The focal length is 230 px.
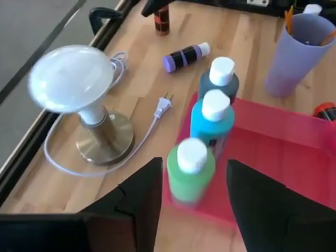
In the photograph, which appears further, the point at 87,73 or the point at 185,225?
the point at 185,225

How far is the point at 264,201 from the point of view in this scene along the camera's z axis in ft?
0.225

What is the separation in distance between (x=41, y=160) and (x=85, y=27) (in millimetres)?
1830

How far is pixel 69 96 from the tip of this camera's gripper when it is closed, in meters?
0.182

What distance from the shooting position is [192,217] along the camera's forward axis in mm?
331

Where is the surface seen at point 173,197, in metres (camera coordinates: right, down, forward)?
(0.008, 0.092, 0.291)

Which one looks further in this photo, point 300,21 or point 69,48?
point 300,21

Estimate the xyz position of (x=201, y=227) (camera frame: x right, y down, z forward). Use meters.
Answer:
(0.048, 0.146, 0.323)

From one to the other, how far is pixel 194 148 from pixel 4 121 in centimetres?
166.4

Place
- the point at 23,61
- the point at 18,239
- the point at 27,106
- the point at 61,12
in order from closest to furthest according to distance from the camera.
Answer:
the point at 18,239, the point at 27,106, the point at 23,61, the point at 61,12

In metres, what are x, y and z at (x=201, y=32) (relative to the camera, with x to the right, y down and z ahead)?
(0.078, -0.219, 0.529)

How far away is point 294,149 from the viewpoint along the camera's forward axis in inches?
14.75

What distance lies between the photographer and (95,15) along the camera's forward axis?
0.534m

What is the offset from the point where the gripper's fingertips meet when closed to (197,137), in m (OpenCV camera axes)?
(0.020, -0.007, 0.148)

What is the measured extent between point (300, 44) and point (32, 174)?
0.463m

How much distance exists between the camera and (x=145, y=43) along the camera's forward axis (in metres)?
0.520

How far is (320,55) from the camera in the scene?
33.2 cm

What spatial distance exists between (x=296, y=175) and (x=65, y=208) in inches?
14.25

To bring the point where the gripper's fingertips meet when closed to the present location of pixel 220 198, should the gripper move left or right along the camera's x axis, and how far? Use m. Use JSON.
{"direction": "right", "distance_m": 0.068}

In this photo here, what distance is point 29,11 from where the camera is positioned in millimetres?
2052

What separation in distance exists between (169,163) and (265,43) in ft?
1.366

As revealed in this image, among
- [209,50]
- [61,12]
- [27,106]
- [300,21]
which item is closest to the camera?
[300,21]

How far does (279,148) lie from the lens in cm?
37.8

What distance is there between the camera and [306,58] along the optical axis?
337 millimetres

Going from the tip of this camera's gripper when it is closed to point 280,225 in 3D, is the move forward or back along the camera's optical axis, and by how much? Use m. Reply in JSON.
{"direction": "back", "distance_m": 0.049}

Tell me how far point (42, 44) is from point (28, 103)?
1.919ft
